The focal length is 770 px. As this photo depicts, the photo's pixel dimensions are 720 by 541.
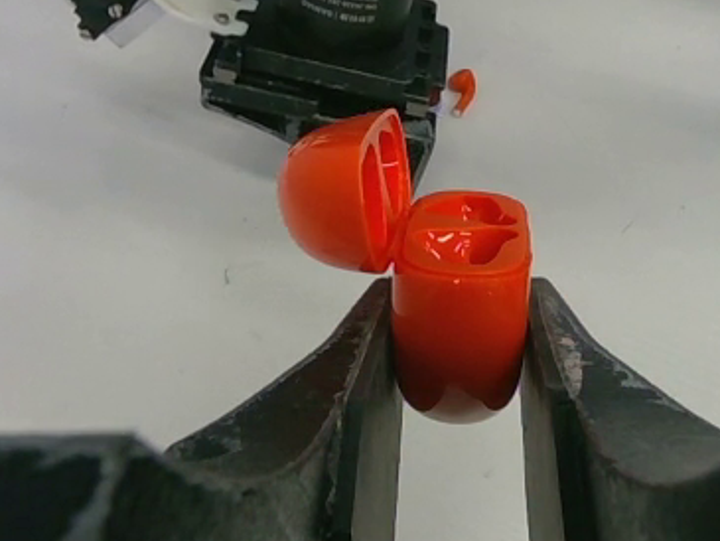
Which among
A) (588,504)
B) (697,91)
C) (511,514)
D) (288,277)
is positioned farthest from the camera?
(697,91)

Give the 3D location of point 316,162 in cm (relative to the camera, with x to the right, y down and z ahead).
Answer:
(-0.6, -1.5, 10.9)

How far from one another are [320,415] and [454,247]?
38mm

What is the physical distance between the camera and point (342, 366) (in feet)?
0.334

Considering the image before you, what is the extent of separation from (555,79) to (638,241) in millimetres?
123

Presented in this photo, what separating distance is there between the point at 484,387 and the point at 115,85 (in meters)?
0.413

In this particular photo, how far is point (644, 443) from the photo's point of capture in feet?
0.237

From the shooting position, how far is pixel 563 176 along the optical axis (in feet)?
1.369

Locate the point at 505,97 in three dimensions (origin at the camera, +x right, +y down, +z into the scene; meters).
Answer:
(0.088, -0.104, 0.450)

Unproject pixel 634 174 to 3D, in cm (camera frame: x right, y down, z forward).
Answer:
(15.4, -5.3, 41.5)

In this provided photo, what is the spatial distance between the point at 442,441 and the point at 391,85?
156mm

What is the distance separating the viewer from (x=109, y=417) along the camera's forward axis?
364mm

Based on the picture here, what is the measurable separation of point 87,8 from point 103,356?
0.156 metres

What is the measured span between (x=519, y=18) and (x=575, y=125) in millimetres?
97

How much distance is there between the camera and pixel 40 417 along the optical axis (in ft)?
1.201

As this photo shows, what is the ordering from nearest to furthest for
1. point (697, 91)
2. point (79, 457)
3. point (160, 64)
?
point (79, 457) → point (697, 91) → point (160, 64)

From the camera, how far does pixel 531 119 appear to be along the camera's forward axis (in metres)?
0.439

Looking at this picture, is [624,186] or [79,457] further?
[624,186]

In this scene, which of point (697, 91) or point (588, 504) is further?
point (697, 91)

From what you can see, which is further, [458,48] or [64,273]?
[458,48]

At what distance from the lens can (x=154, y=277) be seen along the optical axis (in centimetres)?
40.0

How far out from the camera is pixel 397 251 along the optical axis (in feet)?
0.369

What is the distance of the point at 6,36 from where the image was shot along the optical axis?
0.498 m
